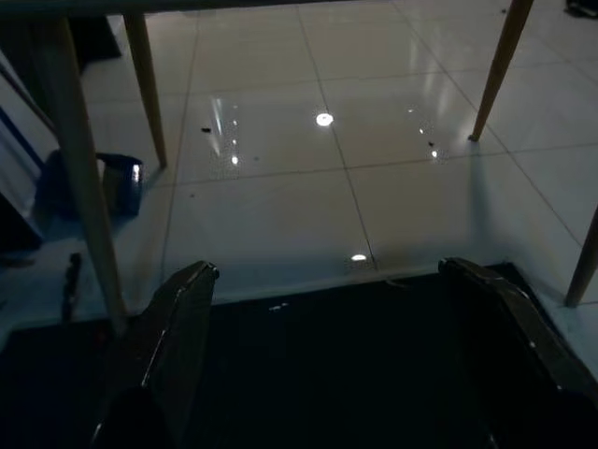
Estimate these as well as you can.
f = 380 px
Query: Which is further into the scene, the spot at pixel (x=528, y=350) or the spot at pixel (x=488, y=95)?
Result: The spot at pixel (x=488, y=95)
Query: Which is further into the scene, the spot at pixel (x=204, y=127) or the spot at pixel (x=143, y=203)?
Result: The spot at pixel (x=204, y=127)
Query: How far are the spot at pixel (x=204, y=127) and the spot at pixel (x=528, y=350) from each other in mm?
Result: 1423 mm
Query: how far away is the spot at pixel (x=22, y=259) from the camera in this shot
[mm]
Result: 1027 mm
Query: the depth at the spot at pixel (x=159, y=262) in mm?
Result: 1008 mm
Query: depth of the spot at pixel (x=226, y=217)
[mm]
Result: 1103 mm
